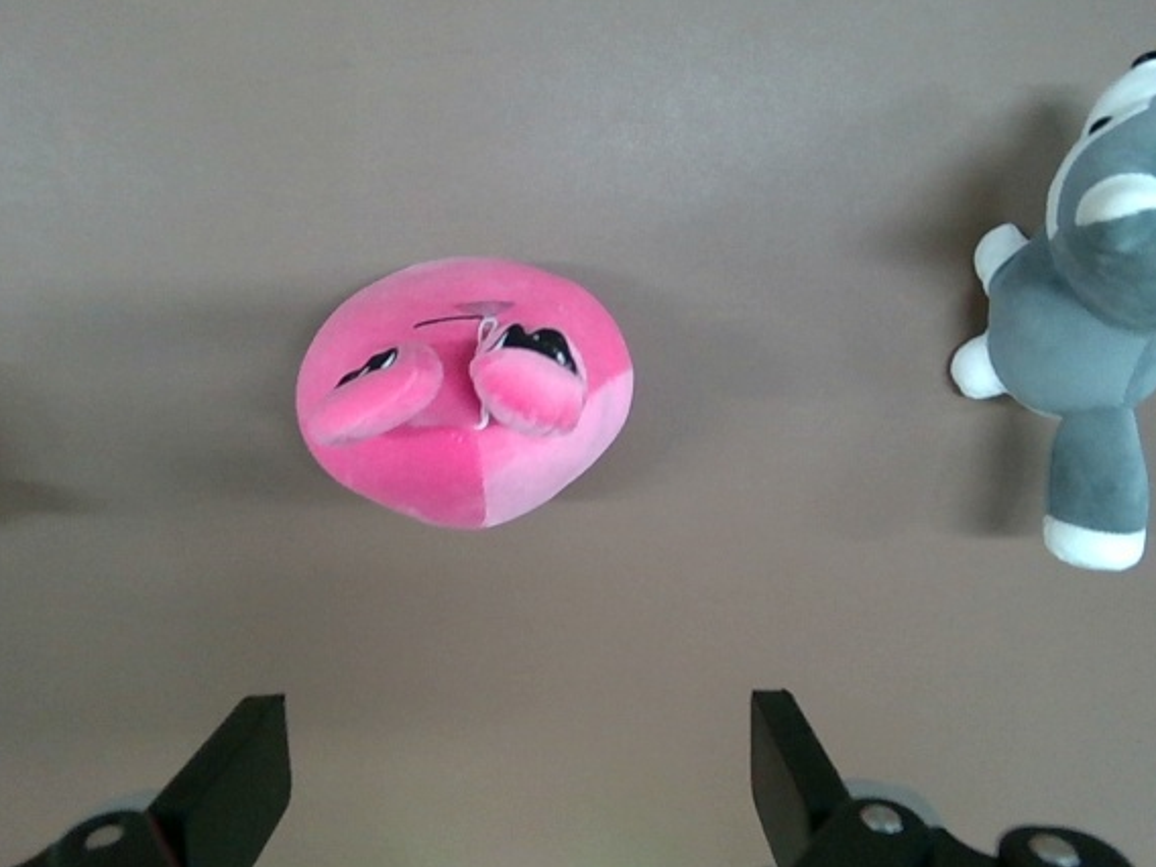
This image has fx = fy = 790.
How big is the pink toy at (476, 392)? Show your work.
Physical span ~ 16.8 cm
Endpoints: (319, 332), (607, 443)
Apparent span = sqrt((607 - 319)**2 + (443 - 332)**2) = 309 px
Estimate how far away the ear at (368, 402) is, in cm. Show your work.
Physical span ~ 6.1 cm
Endpoints: (312, 437), (439, 359)
Apparent span = sqrt((439 - 312)**2 + (437 - 359)**2) = 149 px
Depth = focal length * physical span / apparent span = 790 * 6.1 / 149 = 32.3 cm
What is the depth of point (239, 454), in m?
0.526
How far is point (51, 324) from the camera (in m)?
0.500
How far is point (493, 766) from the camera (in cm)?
59.5
